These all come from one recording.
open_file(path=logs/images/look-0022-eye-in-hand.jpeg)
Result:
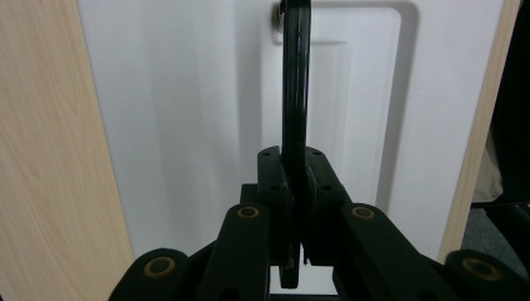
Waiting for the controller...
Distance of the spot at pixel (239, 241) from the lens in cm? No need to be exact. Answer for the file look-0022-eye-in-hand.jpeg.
Around 6cm
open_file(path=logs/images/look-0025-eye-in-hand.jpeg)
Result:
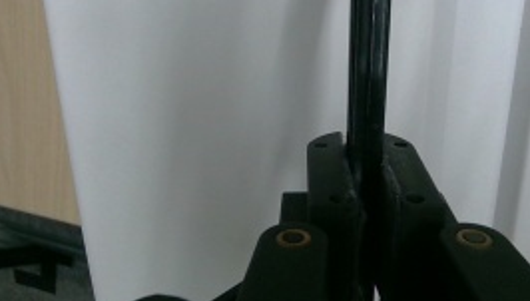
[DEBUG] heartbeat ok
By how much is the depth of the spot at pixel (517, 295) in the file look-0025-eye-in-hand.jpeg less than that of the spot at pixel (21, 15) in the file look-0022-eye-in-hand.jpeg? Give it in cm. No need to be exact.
19cm
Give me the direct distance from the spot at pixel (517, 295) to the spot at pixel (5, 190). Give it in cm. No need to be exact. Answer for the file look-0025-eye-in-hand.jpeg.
Around 51cm
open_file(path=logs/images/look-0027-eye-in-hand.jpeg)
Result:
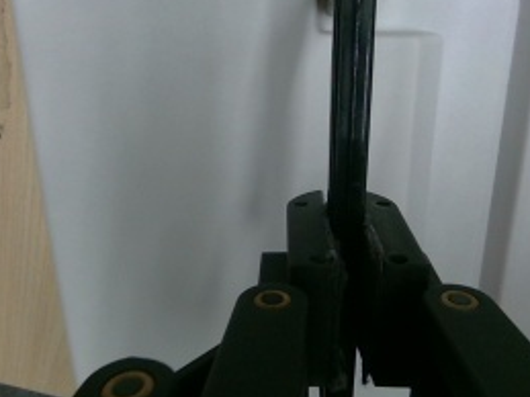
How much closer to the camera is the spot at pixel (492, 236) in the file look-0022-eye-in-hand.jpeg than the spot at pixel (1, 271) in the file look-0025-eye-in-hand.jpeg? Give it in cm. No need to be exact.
41cm
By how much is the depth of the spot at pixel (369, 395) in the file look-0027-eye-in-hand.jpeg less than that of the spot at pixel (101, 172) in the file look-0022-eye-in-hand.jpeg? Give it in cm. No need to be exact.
13cm
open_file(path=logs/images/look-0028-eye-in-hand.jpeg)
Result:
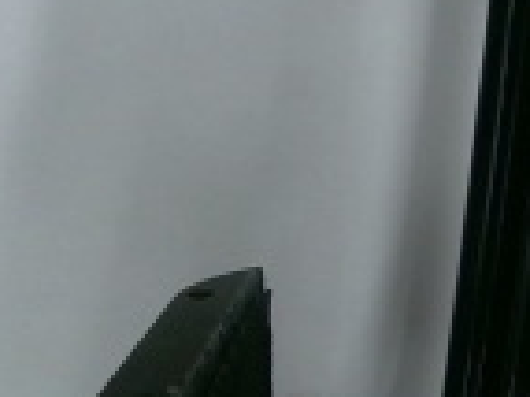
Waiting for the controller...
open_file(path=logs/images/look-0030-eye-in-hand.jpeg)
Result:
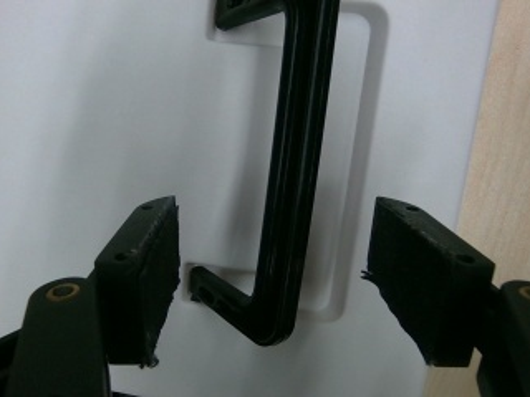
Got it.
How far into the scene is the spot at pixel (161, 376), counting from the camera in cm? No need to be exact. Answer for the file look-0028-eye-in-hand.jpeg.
Around 8cm
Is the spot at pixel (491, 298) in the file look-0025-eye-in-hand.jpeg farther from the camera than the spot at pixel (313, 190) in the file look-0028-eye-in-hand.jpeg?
No
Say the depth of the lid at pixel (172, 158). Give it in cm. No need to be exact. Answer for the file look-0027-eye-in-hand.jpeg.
Around 17cm
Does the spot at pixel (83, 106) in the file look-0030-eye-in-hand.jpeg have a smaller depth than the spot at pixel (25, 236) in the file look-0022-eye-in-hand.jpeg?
Yes
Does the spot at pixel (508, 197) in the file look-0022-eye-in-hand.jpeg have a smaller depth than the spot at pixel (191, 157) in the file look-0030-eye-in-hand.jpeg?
No
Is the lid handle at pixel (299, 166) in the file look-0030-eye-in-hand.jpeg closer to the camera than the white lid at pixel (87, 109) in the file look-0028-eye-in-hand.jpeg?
Yes
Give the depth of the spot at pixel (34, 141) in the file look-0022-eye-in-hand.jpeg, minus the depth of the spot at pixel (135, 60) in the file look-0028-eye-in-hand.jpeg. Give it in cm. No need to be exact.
15cm
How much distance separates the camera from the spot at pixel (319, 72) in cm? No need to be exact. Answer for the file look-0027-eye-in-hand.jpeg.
Around 15cm
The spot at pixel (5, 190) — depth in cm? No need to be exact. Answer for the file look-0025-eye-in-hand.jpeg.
Around 47cm
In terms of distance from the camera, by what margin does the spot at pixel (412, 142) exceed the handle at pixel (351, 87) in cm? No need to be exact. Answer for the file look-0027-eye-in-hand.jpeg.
Around 7cm
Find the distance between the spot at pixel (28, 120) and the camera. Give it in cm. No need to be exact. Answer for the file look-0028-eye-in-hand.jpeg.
Around 15cm
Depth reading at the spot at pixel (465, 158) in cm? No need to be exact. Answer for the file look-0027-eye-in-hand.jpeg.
Around 16cm
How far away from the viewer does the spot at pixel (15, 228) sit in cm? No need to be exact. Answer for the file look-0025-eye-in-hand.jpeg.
Around 140cm
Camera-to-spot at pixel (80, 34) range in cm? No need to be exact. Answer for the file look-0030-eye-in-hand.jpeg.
Around 13cm
